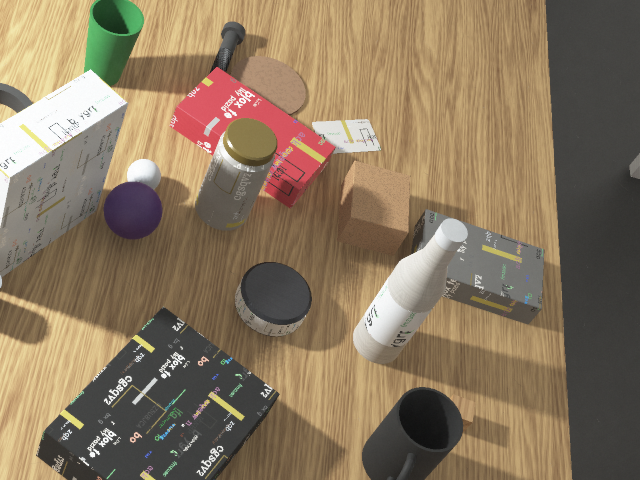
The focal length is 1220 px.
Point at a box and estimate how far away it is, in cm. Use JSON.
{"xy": [159, 411], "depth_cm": 123.5}
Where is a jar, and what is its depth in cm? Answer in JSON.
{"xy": [236, 174], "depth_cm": 137.6}
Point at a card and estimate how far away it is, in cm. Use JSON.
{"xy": [348, 135], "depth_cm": 162.3}
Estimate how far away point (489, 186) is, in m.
1.654
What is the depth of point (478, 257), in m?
1.519
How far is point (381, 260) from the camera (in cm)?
151.8
